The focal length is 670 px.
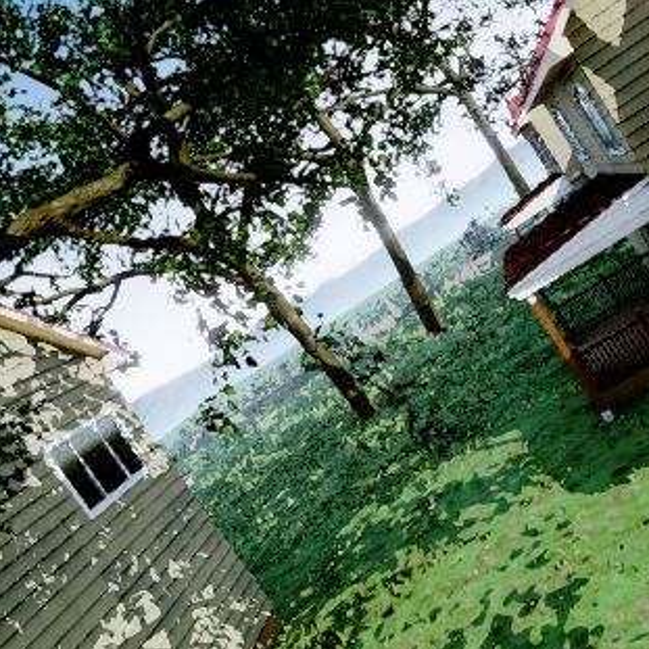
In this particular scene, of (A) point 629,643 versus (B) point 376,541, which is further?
(B) point 376,541

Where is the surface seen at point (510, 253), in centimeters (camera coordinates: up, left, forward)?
(182, -479, 1646)

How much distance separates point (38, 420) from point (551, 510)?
8567 millimetres

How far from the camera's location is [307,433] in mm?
31067

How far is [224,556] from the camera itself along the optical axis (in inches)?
534

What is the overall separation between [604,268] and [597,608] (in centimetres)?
1786

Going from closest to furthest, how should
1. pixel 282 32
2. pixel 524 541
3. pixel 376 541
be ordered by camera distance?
pixel 282 32 → pixel 524 541 → pixel 376 541

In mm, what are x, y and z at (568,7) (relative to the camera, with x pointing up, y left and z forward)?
(5327, -4123, 10573)

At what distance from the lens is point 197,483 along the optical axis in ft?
125

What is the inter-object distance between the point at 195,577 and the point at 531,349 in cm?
1212

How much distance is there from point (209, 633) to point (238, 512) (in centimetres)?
1368

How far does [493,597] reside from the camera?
9.70 metres

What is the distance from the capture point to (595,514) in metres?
9.82

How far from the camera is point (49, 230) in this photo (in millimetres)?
4703

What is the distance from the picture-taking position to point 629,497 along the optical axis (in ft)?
31.6

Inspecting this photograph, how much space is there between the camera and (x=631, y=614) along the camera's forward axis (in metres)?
7.53

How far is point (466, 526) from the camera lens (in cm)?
1230

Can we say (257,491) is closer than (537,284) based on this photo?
No

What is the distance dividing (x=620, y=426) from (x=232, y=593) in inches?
312

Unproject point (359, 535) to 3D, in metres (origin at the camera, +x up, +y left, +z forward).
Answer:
(-4.75, -0.90, 15.38)

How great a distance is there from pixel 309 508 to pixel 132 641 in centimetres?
922

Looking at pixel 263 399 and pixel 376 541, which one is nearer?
pixel 376 541

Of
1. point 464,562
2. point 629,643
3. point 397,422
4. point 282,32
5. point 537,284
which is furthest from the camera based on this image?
point 397,422
